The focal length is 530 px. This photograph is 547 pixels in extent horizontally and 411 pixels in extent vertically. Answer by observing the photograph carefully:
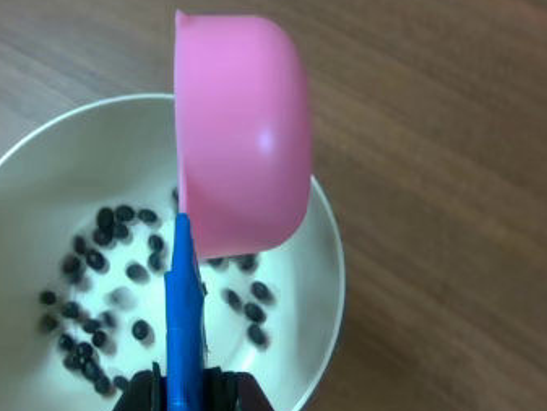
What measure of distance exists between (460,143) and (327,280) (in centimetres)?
17.5

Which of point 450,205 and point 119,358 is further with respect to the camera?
point 450,205

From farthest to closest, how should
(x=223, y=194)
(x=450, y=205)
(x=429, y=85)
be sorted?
(x=429, y=85), (x=450, y=205), (x=223, y=194)

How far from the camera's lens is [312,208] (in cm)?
23.2

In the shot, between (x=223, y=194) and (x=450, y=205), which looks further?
(x=450, y=205)

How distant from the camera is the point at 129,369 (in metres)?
0.251

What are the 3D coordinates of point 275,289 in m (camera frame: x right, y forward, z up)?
(0.000, 0.269, -0.043)

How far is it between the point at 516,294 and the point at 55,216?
0.845 feet

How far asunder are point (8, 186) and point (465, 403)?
0.257 meters

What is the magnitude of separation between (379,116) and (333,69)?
48 mm

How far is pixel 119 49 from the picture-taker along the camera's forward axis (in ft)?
1.245

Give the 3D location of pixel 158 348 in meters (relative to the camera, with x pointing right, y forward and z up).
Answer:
(-0.058, 0.258, -0.071)

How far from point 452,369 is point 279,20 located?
10.22 inches

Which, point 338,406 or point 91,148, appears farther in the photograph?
point 338,406

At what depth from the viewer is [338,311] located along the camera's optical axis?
20.5 cm

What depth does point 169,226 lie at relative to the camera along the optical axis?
0.924ft

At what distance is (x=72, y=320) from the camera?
0.257 meters

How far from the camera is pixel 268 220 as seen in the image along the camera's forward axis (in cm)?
13.4

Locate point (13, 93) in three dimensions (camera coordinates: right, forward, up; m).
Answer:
(-0.190, 0.363, 0.083)

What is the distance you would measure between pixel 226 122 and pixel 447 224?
0.237 metres

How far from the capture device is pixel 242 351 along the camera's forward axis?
0.263 m

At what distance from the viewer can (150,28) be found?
15.29 inches

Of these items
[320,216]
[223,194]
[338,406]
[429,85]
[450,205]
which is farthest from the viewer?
[429,85]
